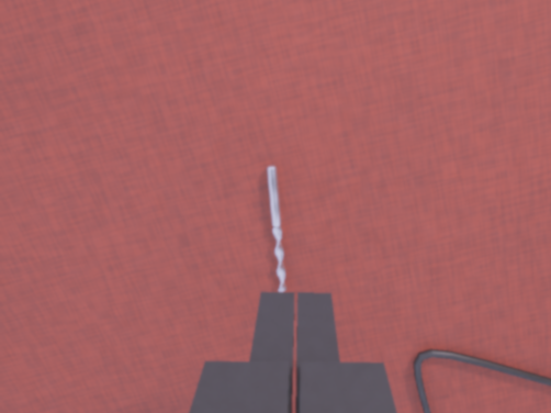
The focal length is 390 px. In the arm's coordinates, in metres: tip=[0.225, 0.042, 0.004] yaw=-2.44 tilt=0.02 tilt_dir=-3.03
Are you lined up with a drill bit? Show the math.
Drill bit: pixel (277, 223)
Where the gripper would land: (295, 245)
Gap right in the picture ≈ -0.009 m
Gap up in the picture ≈ 0.013 m
Picture right, in the arm's axes = (cos(yaw), sin(yaw)) = (cos(-2.44), sin(-2.44)) = (-0.764, -0.645)
Picture up, in the arm's axes = (-sin(yaw), cos(yaw)) = (0.645, -0.764)
Move = gap right * picture right + gap up * picture up = -0.009 * (-0.764, -0.645) + 0.013 * (0.645, -0.764) = (0.015, -0.004) m
Target = tip + move = (0.225, 0.042) + (0.015, -0.004) = (0.240, 0.038) m
Distance to move = sqrt(0.015^2 + (-0.004)^2) = 0.016 m
Lined up (within 0.02 m)? 0.016 < 0.02, so yes
